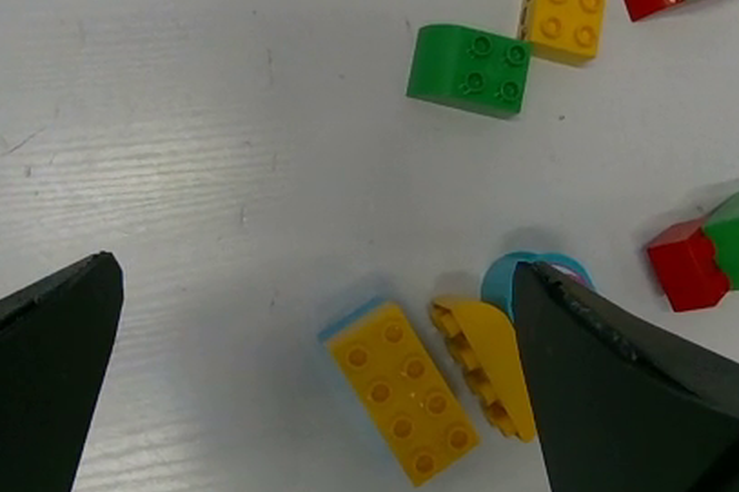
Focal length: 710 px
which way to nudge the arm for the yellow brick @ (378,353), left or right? right
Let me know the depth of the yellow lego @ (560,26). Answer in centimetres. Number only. 30.9
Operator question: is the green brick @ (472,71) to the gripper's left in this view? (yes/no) no
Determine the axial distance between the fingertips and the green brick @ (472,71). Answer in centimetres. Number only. 14.7
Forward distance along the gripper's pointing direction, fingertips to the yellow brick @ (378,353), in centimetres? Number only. 4.2
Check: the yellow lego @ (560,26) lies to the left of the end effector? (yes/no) no
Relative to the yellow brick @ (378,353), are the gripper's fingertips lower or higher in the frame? higher
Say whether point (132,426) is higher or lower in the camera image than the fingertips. lower
